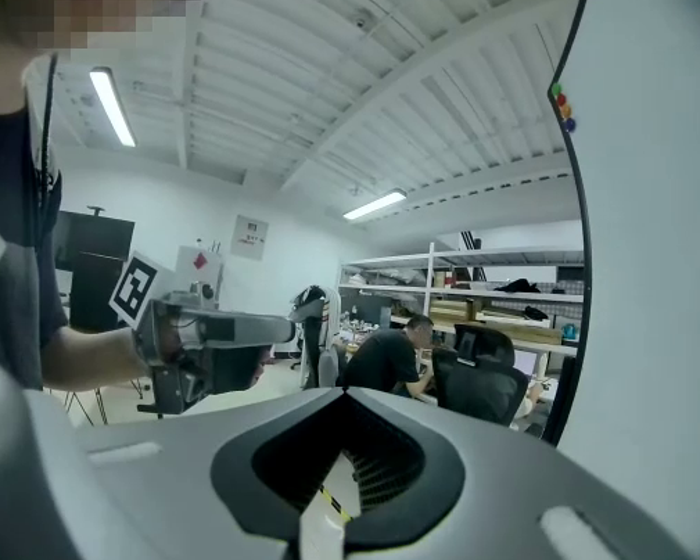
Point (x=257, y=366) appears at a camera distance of 20 centimeters.
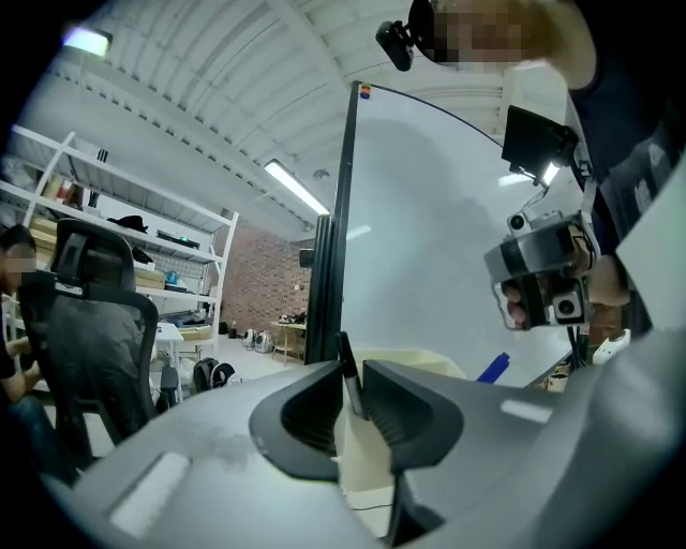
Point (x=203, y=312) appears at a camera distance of 147 centimeters.
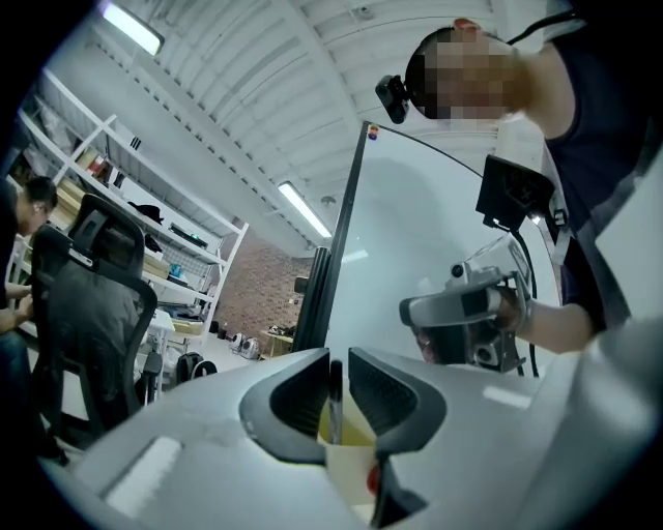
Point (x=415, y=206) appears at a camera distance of 31 centimeters.
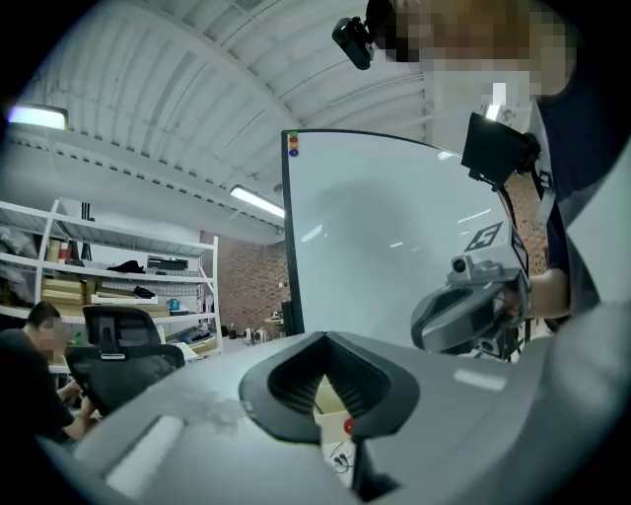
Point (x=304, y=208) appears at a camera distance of 36 centimeters.
